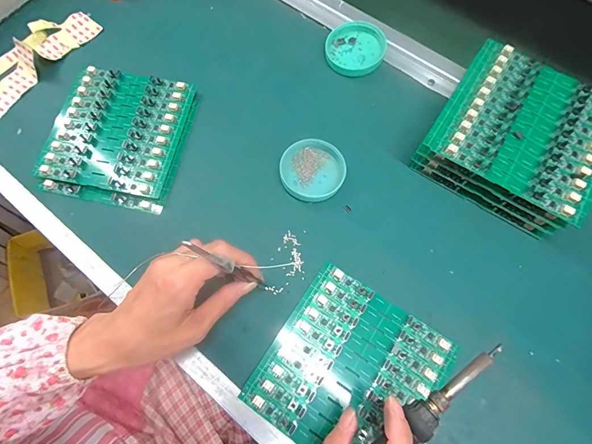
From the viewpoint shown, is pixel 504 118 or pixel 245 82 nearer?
pixel 504 118

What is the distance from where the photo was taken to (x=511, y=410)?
29.7 cm

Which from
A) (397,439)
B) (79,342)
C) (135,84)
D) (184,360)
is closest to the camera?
(397,439)

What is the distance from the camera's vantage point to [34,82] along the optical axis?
383mm

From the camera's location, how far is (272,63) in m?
0.406

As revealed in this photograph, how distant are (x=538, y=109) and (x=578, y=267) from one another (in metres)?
0.150

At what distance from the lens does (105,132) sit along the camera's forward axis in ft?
1.154

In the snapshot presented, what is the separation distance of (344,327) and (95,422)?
29.4 centimetres

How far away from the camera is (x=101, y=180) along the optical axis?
1.095 ft

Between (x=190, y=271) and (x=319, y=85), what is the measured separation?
0.265 meters

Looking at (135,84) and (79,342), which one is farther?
(135,84)

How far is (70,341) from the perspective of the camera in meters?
0.254

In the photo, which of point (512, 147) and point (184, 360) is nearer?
point (184, 360)

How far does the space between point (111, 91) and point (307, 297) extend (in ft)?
0.998

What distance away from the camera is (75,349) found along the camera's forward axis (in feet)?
0.820

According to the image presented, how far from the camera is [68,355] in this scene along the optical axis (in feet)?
0.812

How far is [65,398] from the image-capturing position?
264 millimetres

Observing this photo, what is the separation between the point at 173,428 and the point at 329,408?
0.221m

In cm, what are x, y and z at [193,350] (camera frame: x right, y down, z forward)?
(-8.9, 11.1, 29.3)

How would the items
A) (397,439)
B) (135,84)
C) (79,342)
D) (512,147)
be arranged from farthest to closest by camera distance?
1. (135,84)
2. (512,147)
3. (79,342)
4. (397,439)

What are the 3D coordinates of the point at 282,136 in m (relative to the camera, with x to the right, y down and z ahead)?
(-0.016, -0.094, 0.382)

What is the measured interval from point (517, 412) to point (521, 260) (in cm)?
13.1

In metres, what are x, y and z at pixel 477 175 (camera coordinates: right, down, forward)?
(0.160, -0.042, 0.326)
